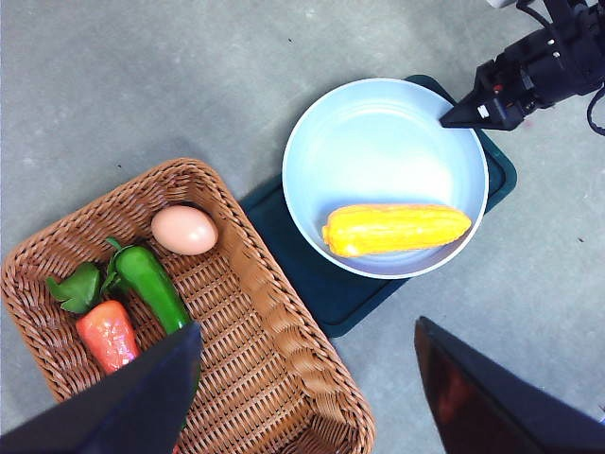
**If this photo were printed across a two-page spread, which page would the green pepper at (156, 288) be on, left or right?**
left

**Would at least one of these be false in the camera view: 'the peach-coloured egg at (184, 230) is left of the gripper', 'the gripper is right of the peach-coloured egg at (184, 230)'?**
no

